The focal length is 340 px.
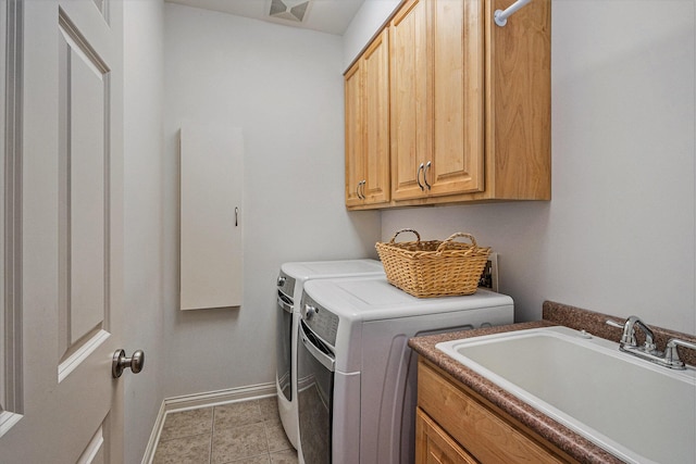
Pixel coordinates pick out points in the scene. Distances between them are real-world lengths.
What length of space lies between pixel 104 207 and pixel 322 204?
1.89 metres

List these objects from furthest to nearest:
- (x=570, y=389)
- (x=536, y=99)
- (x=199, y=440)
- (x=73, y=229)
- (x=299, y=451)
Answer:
(x=199, y=440)
(x=299, y=451)
(x=536, y=99)
(x=570, y=389)
(x=73, y=229)

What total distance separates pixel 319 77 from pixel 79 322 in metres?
2.41

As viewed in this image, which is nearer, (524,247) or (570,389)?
(570,389)

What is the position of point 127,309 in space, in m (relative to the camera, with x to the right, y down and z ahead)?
(-0.91, 0.32, 1.40)

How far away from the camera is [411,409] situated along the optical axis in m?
1.21

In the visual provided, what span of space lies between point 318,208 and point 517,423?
2067mm

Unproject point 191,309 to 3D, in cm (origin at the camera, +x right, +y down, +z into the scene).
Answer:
(-105, 52, 228)

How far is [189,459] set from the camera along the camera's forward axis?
1.81 meters

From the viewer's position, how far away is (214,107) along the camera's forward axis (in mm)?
2363

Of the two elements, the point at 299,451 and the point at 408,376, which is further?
the point at 299,451

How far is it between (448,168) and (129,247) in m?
1.38

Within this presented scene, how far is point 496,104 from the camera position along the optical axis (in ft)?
4.00

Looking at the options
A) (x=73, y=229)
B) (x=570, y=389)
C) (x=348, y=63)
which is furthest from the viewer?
(x=348, y=63)

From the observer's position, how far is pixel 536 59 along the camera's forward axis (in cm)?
129

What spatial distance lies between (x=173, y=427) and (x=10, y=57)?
2.29m

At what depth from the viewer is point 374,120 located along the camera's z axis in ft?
6.93

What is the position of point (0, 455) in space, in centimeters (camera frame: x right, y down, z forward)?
(-40, 26, 39)

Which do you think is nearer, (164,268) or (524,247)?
(524,247)

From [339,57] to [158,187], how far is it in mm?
1666

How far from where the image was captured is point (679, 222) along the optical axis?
0.95 metres

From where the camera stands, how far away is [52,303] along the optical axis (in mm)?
532

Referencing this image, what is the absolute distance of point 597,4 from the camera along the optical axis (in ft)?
3.75
